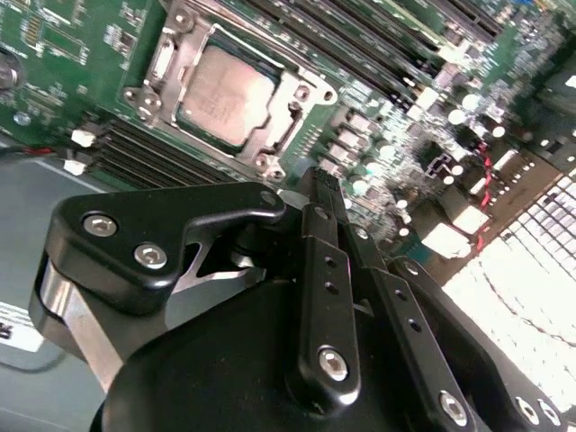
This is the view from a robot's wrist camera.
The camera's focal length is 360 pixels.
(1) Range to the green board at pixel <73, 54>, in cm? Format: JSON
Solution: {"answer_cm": 18.8}
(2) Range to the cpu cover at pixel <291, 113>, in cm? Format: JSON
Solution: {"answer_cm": 19.6}
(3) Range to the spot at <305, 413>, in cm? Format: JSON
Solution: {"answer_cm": 6.1}
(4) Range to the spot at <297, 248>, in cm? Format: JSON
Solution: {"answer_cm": 10.2}
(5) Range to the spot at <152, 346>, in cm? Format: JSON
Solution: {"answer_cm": 6.1}
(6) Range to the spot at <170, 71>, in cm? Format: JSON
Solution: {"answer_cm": 18.5}
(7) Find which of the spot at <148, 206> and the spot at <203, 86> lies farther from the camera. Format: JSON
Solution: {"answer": "spot at <203, 86>"}
